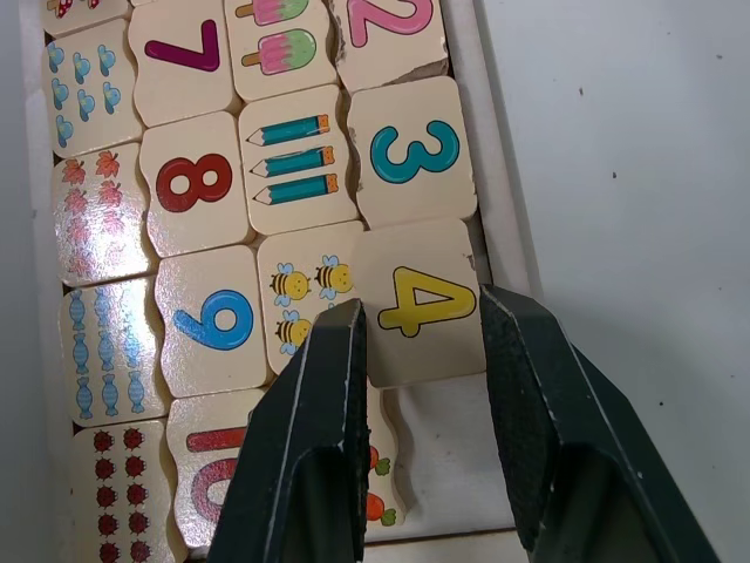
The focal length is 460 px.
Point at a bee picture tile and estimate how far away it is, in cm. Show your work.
Pixel: (110, 325)
Edges: (104, 285), (121, 421)
Span in pixels = sqrt((121 - 104)^2 + (421 - 285)^2) = 137 px
Real span: about 3.6 cm
Depth = focal length * real span / span in pixels = 460 * 3.6 / 137 = 12.1 cm
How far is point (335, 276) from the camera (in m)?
0.110
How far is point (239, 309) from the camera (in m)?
0.113
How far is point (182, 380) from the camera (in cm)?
11.5
